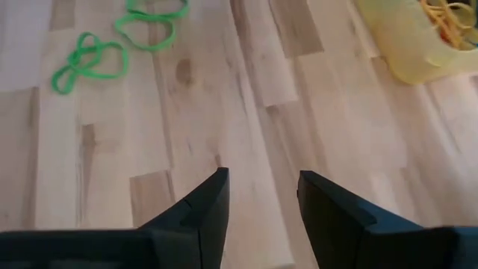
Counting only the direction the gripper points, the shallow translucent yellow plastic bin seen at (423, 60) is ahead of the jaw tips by 0.120 meters.
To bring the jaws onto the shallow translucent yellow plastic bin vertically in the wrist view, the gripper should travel 0.045 meters up.
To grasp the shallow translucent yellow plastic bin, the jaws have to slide right.
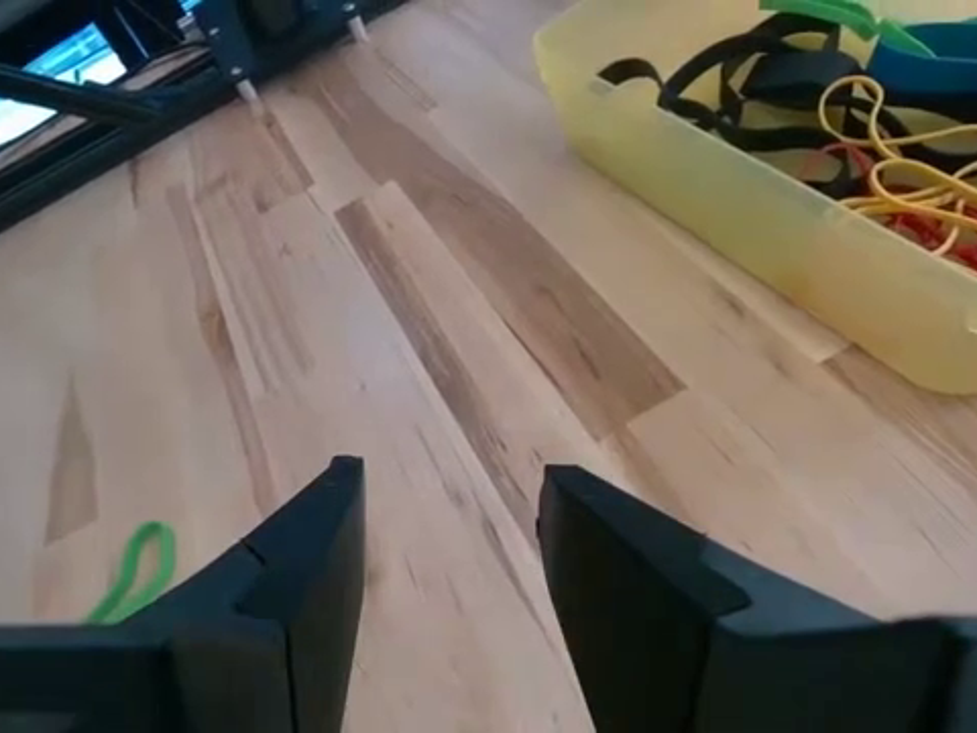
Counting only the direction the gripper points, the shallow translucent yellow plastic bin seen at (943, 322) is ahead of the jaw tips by 0.101 meters.
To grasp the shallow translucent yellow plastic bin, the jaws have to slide right.
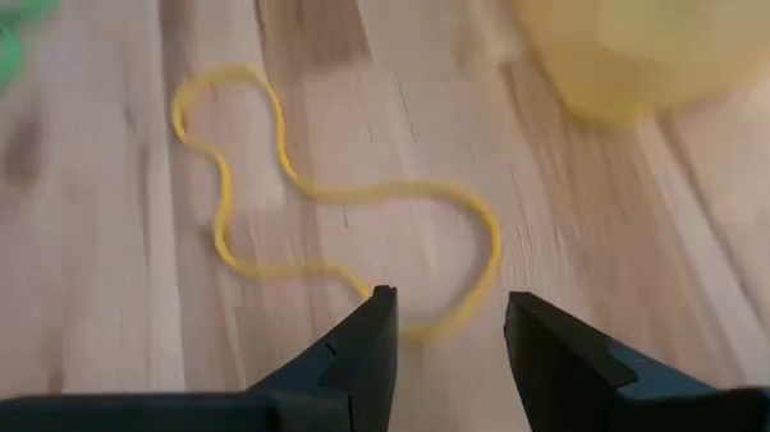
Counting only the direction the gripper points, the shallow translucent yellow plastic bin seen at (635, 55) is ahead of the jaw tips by 0.066 meters.
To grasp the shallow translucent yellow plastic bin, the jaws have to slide right.
